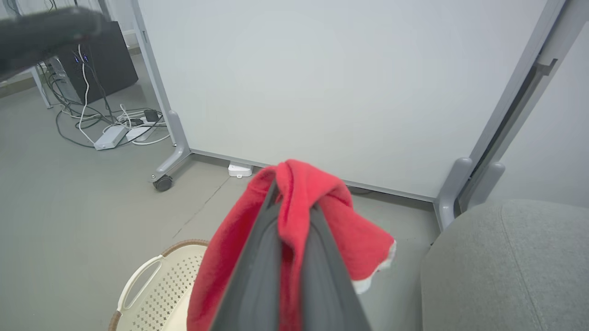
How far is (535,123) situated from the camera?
0.472 m

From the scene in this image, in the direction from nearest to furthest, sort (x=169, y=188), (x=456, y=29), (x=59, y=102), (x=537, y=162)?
(x=456, y=29)
(x=537, y=162)
(x=169, y=188)
(x=59, y=102)

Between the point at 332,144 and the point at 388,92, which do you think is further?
the point at 332,144

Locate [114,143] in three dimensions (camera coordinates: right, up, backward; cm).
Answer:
(-85.5, 9.7, -105.4)

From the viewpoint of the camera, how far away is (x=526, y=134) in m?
0.493

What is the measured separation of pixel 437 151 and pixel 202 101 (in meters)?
0.721

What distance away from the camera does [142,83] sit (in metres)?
1.788

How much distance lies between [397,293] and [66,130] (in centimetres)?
171.7

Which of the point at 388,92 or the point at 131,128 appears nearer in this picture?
the point at 388,92

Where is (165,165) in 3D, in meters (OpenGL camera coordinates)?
(-0.466, -0.007, -0.817)

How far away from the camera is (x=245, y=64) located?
61.4cm

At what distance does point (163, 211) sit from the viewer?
74.1 cm

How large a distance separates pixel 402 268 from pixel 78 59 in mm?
1932

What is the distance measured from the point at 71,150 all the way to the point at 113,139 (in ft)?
0.687

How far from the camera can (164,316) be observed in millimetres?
471

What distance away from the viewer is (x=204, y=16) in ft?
1.877

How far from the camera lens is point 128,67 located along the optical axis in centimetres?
174.9

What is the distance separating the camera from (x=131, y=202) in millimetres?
775

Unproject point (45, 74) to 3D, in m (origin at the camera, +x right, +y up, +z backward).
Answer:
(-1.544, 0.560, -1.302)

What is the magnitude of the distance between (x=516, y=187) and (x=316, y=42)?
648 millimetres

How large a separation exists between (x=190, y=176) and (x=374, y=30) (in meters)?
0.783

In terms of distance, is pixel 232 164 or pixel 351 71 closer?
pixel 351 71

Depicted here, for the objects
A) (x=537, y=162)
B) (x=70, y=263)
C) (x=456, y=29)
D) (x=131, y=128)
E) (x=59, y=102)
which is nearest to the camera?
(x=456, y=29)
